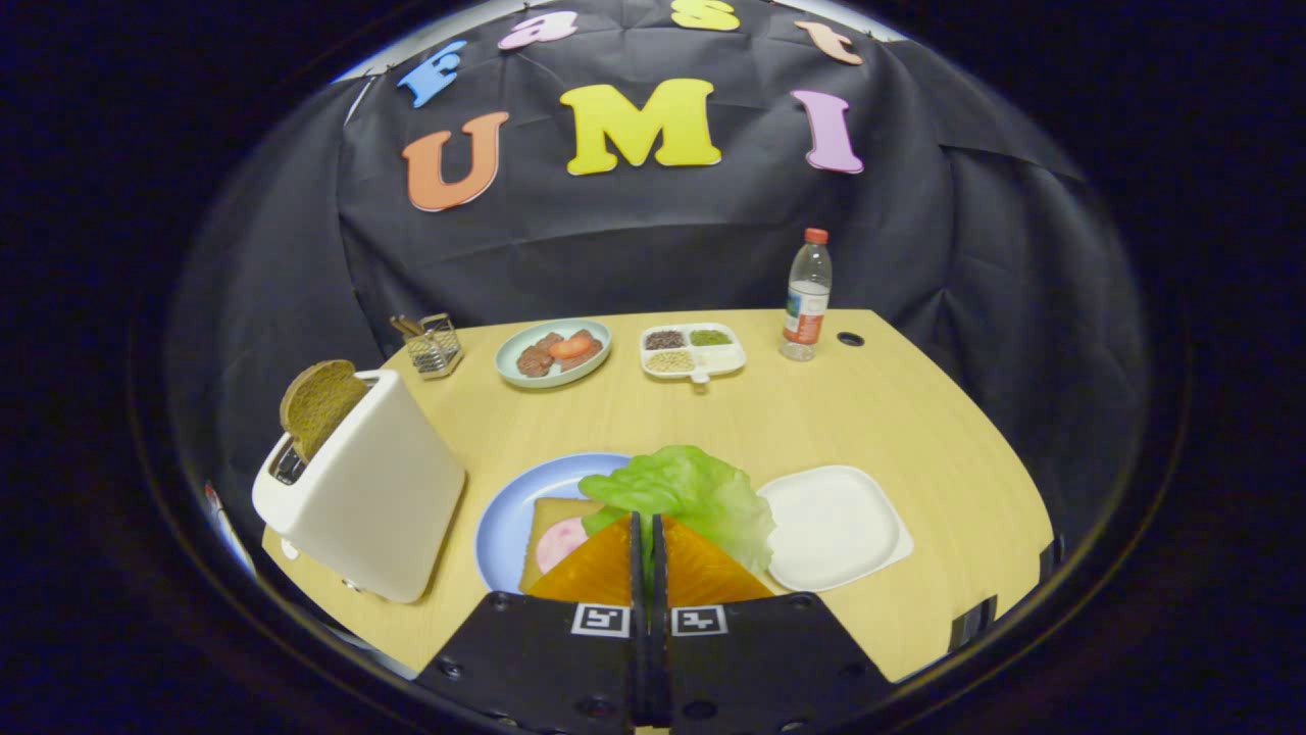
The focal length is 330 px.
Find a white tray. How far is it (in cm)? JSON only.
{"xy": [718, 358], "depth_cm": 49.9}
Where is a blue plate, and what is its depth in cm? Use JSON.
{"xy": [551, 481], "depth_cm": 31.2}
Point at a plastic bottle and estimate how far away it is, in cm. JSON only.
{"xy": [809, 274], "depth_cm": 42.1}
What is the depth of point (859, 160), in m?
0.543
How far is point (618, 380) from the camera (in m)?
0.487
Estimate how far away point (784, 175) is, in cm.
60.5
